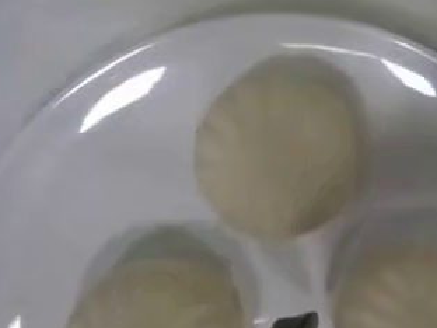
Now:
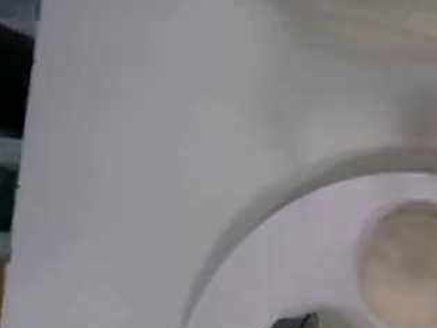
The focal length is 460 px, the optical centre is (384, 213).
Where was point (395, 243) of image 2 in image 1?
[241, 121]
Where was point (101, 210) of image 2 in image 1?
out of view
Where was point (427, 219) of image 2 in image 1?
[279, 82]
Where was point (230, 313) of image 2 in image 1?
[17, 240]
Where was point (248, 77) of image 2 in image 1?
out of view
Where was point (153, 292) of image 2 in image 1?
out of view
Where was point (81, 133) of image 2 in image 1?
out of view
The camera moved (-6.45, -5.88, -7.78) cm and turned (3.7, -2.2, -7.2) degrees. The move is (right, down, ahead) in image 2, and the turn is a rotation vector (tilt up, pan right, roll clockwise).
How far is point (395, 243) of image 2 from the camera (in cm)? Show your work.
In image 1: (241, 121)
Lens distortion: small
Without the rotation = (241, 121) rotated by (-3.7, 2.2, 7.2) degrees = (272, 137)
Shift in x = 272 - 395 = -123 px
Pixels from centre = 272 - 384 = -112 px
Depth = (focal length * move right - pixels from centre * move ahead) / shift = (460 * (-6.45) - (-112) * (-7.78)) / (-123) = (-2967 - 871.36) / (-123) = -3838.36 / (-123) = 31.2 cm
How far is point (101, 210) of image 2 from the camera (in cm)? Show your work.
In image 1: out of view, so can't triangulate
Depth by eye ~ 31.2 cm
